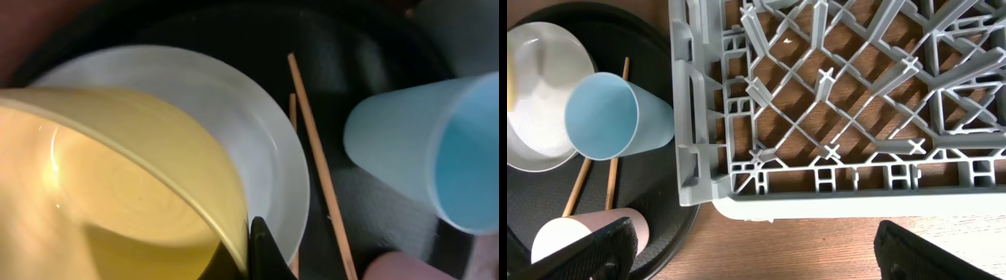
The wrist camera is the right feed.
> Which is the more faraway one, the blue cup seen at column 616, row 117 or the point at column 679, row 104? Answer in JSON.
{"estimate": "blue cup seen at column 616, row 117"}
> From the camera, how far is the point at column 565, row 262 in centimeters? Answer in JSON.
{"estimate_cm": 6.2}
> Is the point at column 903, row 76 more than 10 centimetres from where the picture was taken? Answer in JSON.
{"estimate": true}
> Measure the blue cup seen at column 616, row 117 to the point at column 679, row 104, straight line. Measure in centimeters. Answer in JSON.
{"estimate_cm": 12.2}
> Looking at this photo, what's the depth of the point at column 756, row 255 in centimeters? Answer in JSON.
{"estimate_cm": 28.0}
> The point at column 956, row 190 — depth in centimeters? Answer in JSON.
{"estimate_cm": 22.5}
